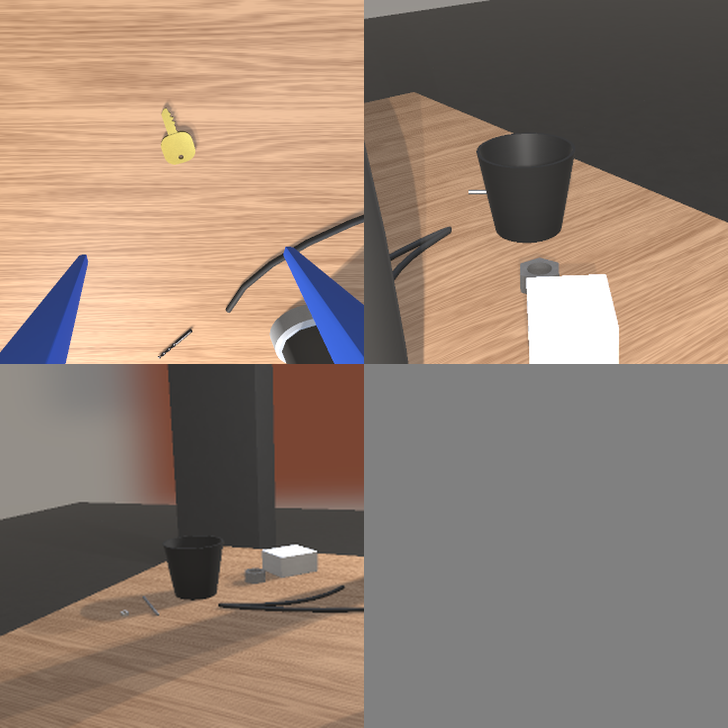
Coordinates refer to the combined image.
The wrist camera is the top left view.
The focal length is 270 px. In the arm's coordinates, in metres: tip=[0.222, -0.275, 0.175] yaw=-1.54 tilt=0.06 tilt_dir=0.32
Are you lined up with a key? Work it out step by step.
Key: at (175, 142)
Spot straight below the gripper: (174, 159)
Offset right in the picture ≈ 0.001 m
Offset up in the picture ≈ 0.014 m
Picture right, in the arm's axes = (cos(yaw), sin(yaw)) = (cos(-1.54), sin(-1.54)) = (0.031, -1.000)
Picture up, in the arm's axes = (-sin(yaw), cos(yaw)) = (1.000, 0.031)
Move = offset right × picture right + offset up × picture up = 0.001 × (0.031, -1.000) + 0.014 × (1.000, 0.031) = (0.014, -0.001) m
New position = tip + move = (0.222, -0.275) + (0.014, -0.001) = (0.236, -0.276) m
Length of the move = √(0.014² + (-0.001)²) = 0.014 m
Lined up (within 0.02 m)? 0.014 < 0.02, so yes
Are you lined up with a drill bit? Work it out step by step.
Drill bit: at (177, 342)
Spot straight below the gripper: (174, 159)
Offset right in the picture ≈ 0.000 m
Offset up in the picture ≈ -0.234 m
Picture right, in the arm's axes = (cos(yaw), sin(yaw)) = (cos(-1.54), sin(-1.54)) = (0.031, -1.000)
Picture up, in the arm's axes = (-sin(yaw), cos(yaw)) = (1.000, 0.031)
Move = offset right × picture right + offset up × picture up = 0.000 × (0.031, -1.000) + (-0.234) × (1.000, 0.031) = (-0.234, -0.007) m
New position = tip + move = (0.222, -0.275) + (-0.234, -0.007) = (-0.012, -0.282) m
Length of the move = √((-0.234)² + (-0.007)²) = 0.234 m
Lined up (within 0.02 m)? 0.234 ≥ 0.02, so no
